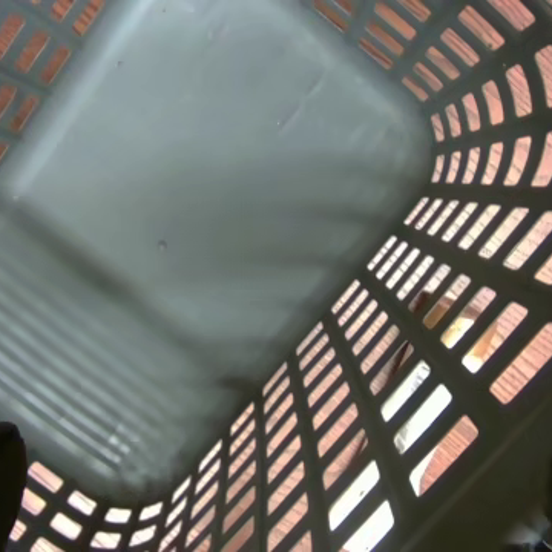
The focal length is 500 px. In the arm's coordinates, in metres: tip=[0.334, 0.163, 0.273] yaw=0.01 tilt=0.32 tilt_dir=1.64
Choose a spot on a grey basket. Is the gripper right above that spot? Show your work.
Grey basket: pixel (542, 301)
Going straight down, the gripper lands at: (285, 274)
Error right in the picture ≈ 0.082 m
Error up in the picture ≈ 0.018 m (measured in the arm's xy plane; from this camera angle, the point appears below the landing spot)
Picture right, in the arm's axes = (cos(yaw), sin(yaw)) = (cos(0.01), sin(0.01)) = (1.000, 0.010)
Picture up, in the arm's axes = (-sin(yaw), cos(yaw)) = (-0.010, 1.000)
Move = error right × picture right + error up × picture up = 0.082 × (1.000, 0.010) + 0.018 × (-0.010, 1.000) = (0.082, 0.019) m
New position = tip + move = (0.334, 0.163) + (0.082, 0.019) = (0.416, 0.182) m
Distance to move = √(0.082² + 0.019²) = 0.084 m
Lined up (within 0.02 m)? 0.084 ≥ 0.02, so no
